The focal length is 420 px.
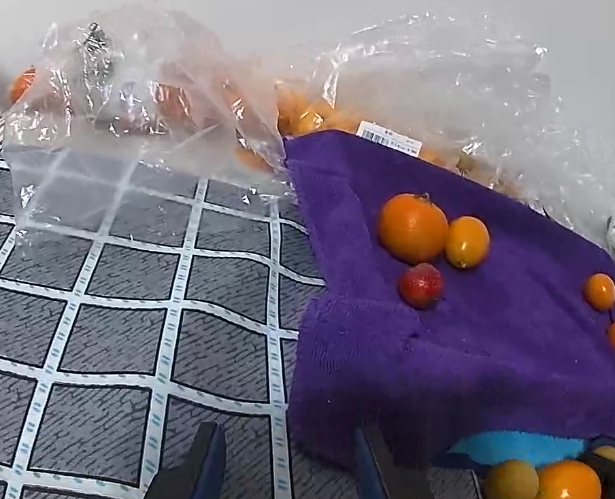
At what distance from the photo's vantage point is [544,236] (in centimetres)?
34.8

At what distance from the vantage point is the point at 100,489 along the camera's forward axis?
9.4cm

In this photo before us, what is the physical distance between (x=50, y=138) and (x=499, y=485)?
0.272 m

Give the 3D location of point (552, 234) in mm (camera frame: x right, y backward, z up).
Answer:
(232, -350, 23)

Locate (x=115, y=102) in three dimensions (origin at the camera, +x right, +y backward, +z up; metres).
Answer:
(-0.113, -0.225, 0.094)

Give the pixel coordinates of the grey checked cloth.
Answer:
(24, 333)

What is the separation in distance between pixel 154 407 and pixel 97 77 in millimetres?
207

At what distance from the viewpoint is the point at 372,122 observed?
1.203 ft

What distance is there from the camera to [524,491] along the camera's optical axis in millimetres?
126

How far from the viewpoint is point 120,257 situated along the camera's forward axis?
0.176 m

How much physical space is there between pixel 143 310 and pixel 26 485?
82mm

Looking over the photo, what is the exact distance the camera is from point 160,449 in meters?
0.112

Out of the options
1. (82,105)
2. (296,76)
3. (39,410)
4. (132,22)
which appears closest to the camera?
(39,410)

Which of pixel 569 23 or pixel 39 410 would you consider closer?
pixel 39 410

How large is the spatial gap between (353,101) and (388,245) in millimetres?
184

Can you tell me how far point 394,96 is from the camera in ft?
1.258

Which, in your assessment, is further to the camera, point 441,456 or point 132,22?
point 132,22

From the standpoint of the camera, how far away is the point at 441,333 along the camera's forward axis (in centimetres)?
20.6
